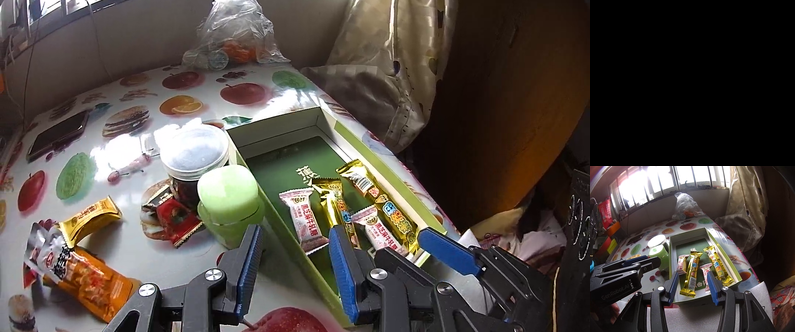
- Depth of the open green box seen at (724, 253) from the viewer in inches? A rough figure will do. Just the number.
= 8
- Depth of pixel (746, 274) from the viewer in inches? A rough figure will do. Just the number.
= 7
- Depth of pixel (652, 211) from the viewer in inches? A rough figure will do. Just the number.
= 22
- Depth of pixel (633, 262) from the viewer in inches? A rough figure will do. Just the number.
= 5
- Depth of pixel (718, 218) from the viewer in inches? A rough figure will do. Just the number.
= 25
